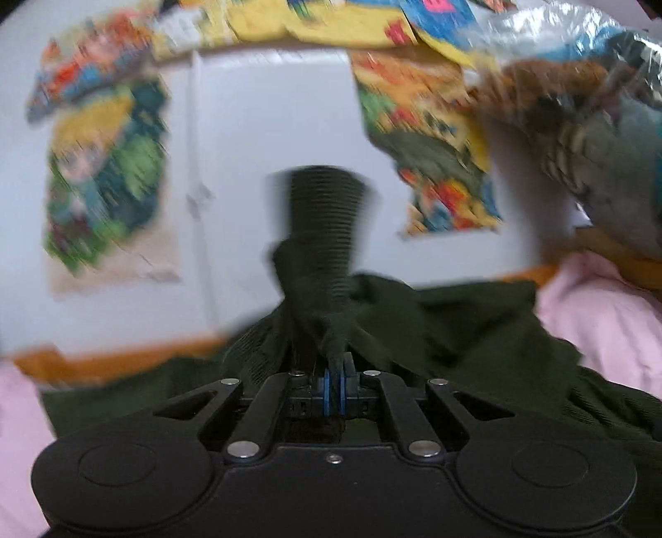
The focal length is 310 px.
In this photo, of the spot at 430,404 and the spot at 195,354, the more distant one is the spot at 195,354.
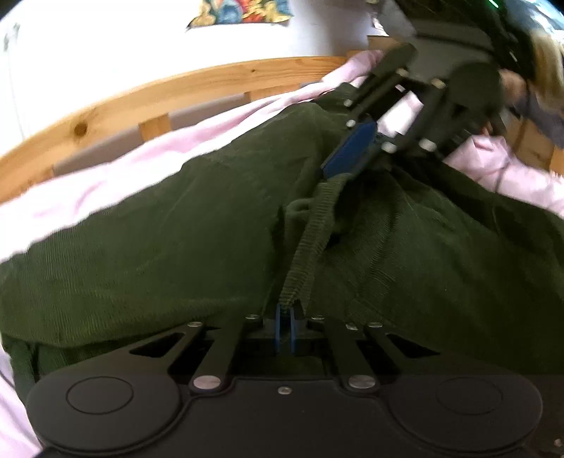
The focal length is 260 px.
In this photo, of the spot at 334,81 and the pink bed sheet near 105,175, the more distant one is the spot at 334,81.
